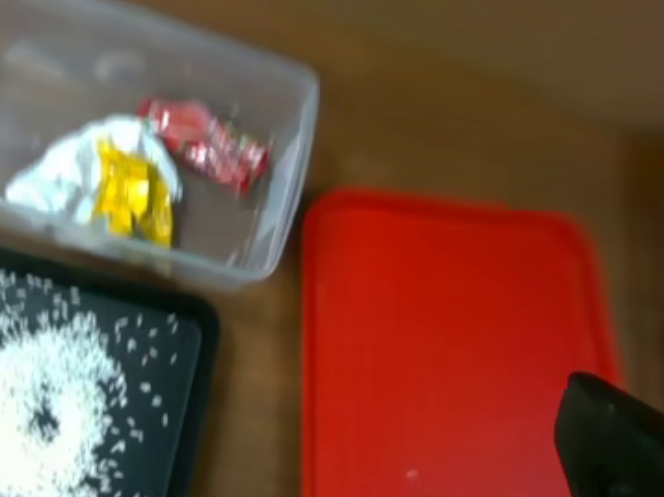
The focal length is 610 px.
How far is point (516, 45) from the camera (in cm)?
61.5
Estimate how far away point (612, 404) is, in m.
0.081
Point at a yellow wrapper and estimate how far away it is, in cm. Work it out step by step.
Pixel: (134, 196)
Edge pixels: (98, 191), (171, 195)
Apparent span = √((171 − 98)² + (195 − 191)²) = 73 px
Physical span ≈ 5.7 cm
Distance = focal length × physical span ÷ apparent span = 610 × 5.7 ÷ 73 = 47.6 cm
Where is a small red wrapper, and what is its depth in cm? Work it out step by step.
Pixel: (222, 151)
Edge pixels: (145, 102), (259, 176)
Apparent span = √((259 − 145)² + (176 − 102)²) = 136 px
Physical span ≈ 12.0 cm
Distance = focal length × physical span ÷ apparent span = 610 × 12.0 ÷ 136 = 53.8 cm
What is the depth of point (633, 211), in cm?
64.4
